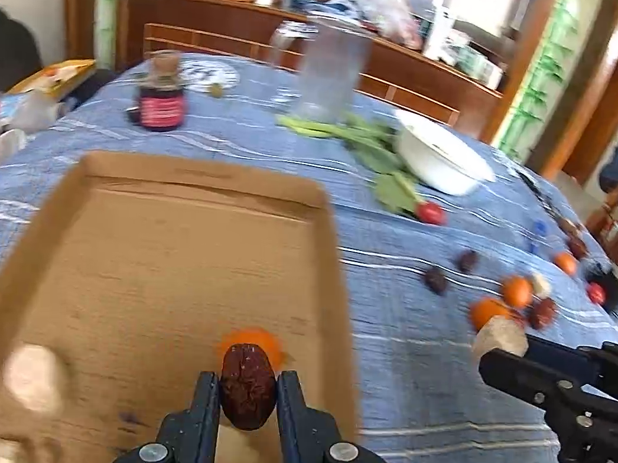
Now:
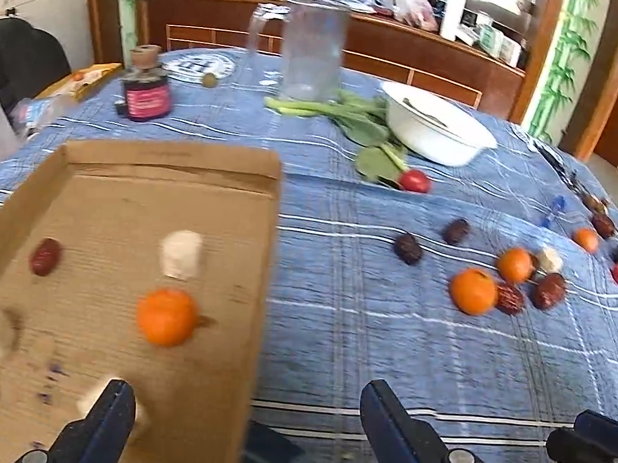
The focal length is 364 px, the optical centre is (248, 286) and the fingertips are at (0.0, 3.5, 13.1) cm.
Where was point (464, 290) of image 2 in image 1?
[486, 318]
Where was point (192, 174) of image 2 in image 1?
[227, 196]
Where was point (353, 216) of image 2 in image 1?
[383, 247]
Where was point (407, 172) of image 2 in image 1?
[423, 203]
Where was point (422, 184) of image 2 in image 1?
[438, 216]
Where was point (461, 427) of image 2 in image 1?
[492, 435]
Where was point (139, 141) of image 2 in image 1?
[173, 157]
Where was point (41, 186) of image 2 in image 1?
[66, 201]
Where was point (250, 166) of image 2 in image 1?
[292, 194]
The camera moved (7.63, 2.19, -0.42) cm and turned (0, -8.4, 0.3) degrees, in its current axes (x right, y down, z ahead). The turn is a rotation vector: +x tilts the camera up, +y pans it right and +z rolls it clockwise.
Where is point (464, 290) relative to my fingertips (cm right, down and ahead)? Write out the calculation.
Same point in image 1: (486, 318)
Lens distortion: too large to triangulate
Depth ≈ 22.2 cm
Right of the camera ≈ 15.1 cm
Down from the camera ≈ 0.2 cm
From the fingertips = (right, down, depth) − fingertips = (15.1, 0.2, 22.2) − (0.0, 3.5, 13.1) = (15.1, -3.3, 9.1) cm
Between the fingers? no
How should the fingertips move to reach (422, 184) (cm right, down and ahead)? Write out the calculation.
Same point in image 1: (438, 216)
Lens distortion: too large to triangulate
Depth ≈ 29.7 cm
Right of the camera ≈ 16.0 cm
Down from the camera ≈ -9.4 cm
From the fingertips = (right, down, depth) − fingertips = (16.0, -9.4, 29.7) − (0.0, 3.5, 13.1) = (16.0, -12.9, 16.6) cm
Between the fingers? no
